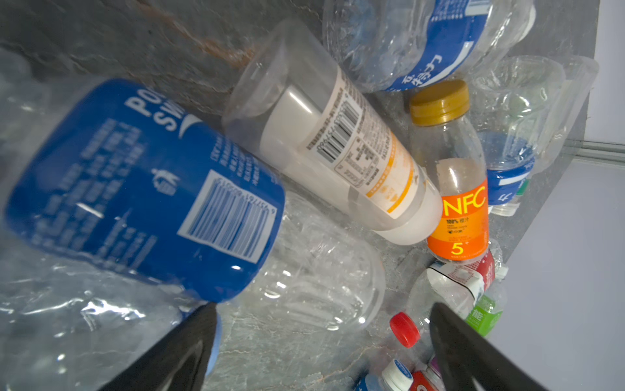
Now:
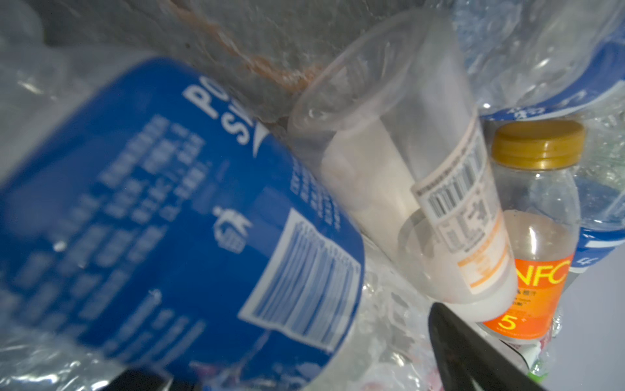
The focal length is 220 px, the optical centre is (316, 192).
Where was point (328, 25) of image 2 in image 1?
[261, 14]
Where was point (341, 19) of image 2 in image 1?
[271, 9]
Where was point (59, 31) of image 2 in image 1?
[51, 22]
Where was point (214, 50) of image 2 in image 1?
[171, 35]
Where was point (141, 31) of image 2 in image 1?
[113, 21]
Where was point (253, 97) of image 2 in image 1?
[207, 72]
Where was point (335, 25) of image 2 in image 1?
[266, 14]
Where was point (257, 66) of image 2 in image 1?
[207, 47]
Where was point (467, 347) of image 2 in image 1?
on the gripper
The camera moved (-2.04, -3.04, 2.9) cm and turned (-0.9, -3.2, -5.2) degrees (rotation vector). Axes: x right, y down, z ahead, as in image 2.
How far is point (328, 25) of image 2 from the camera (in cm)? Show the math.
Match in image 1: (261, 14)
Lens distortion: small, but non-square pixels can throw off triangulation
Estimated depth ≈ 9.3 cm
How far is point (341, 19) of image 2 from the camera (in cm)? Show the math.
Match in image 1: (271, 9)
Lens distortion: small, but non-square pixels can throw off triangulation
Estimated depth ≈ 9.4 cm
